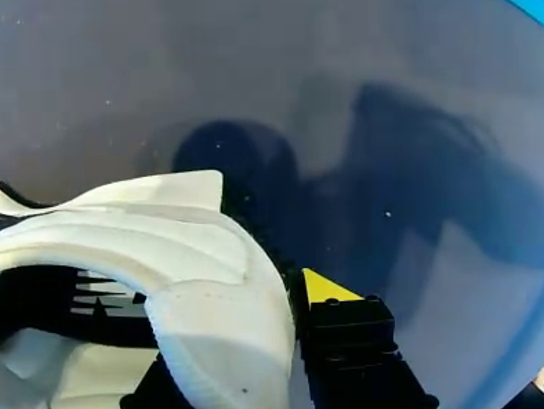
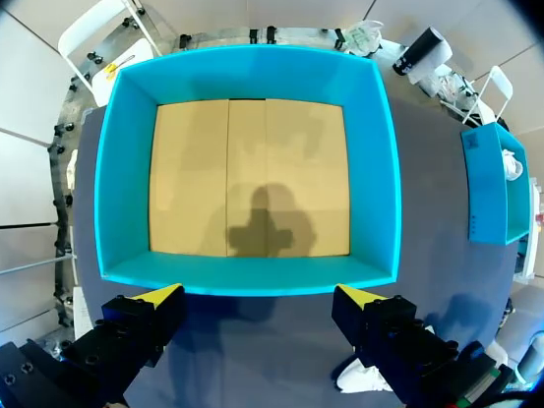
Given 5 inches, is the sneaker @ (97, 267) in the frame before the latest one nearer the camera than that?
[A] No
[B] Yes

B

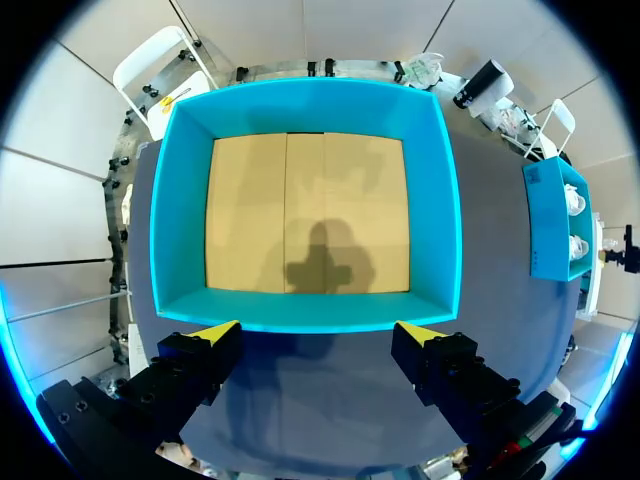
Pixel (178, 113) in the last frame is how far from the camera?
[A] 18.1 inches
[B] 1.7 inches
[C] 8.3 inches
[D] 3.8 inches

C

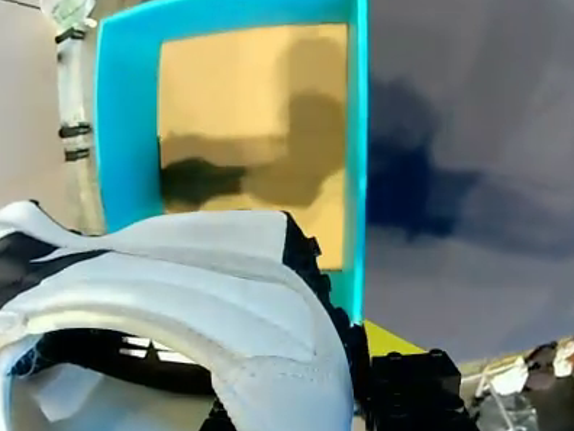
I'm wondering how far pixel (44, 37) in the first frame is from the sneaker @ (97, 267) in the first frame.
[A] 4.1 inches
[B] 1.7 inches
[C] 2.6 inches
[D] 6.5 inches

D

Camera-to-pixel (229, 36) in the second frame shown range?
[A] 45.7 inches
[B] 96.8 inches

A

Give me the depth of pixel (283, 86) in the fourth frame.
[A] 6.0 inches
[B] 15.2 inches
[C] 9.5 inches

B

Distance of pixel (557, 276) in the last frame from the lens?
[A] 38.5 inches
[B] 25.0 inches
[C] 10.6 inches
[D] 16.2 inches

D

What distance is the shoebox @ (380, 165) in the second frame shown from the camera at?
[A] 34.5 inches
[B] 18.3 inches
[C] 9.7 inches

C

